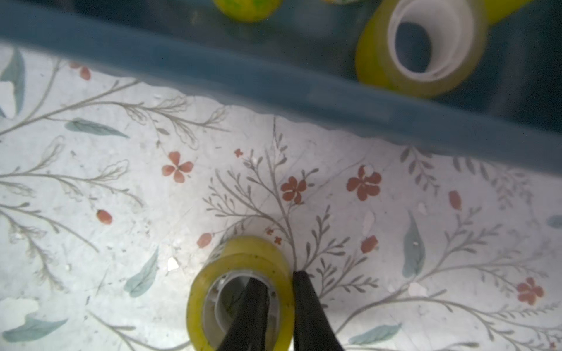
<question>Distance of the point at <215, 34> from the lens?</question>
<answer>About 0.093 metres.</answer>
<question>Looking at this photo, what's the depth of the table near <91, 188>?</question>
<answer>About 0.096 metres.</answer>
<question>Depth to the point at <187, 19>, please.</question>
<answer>About 0.092 metres.</answer>
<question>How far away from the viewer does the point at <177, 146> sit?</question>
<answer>About 0.097 metres.</answer>
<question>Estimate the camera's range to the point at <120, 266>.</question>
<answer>About 0.098 metres.</answer>
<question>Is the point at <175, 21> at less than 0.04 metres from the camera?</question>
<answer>No.</answer>
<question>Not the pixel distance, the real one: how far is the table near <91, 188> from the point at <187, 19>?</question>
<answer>About 0.089 metres.</answer>
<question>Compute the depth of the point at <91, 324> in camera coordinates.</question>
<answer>About 0.099 metres.</answer>
